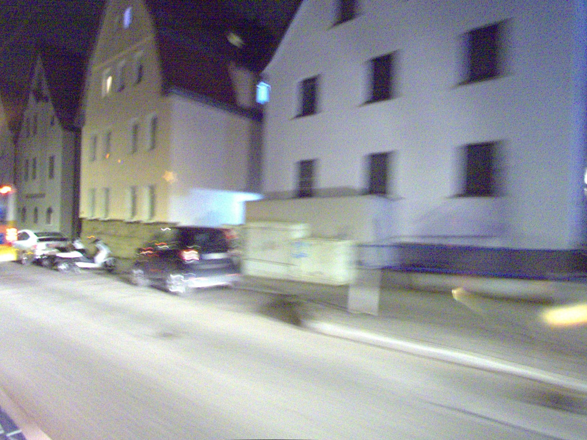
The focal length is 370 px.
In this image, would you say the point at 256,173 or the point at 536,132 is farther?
the point at 256,173

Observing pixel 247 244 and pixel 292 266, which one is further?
pixel 247 244

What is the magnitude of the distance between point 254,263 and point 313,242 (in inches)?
89.0

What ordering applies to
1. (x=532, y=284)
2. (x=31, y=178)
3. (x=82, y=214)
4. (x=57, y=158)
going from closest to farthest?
(x=532, y=284), (x=82, y=214), (x=57, y=158), (x=31, y=178)

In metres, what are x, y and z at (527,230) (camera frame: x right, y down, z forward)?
(5.78, 0.26, 9.38)

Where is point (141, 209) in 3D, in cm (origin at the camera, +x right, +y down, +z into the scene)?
(-682, -47, 1609)

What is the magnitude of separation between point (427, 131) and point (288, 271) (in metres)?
5.67

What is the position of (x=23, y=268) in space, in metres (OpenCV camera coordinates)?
(-10.45, 1.84, 13.64)

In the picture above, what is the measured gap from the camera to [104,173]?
18.5 metres

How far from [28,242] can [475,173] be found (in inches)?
565

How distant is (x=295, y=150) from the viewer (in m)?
13.9

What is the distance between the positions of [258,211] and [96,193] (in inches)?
451

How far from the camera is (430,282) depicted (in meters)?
8.31

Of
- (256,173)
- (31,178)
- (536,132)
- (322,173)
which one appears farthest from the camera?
(31,178)

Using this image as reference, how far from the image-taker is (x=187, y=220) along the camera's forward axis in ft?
50.6

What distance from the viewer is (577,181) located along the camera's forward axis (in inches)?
346

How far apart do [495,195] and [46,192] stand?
85.9 ft

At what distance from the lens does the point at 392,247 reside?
11106 millimetres

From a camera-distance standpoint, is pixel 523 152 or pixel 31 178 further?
pixel 31 178

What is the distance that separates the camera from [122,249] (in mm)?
17255

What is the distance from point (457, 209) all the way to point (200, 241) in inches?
277

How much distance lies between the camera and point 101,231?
18.8 meters

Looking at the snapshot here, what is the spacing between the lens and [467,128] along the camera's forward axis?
1025cm
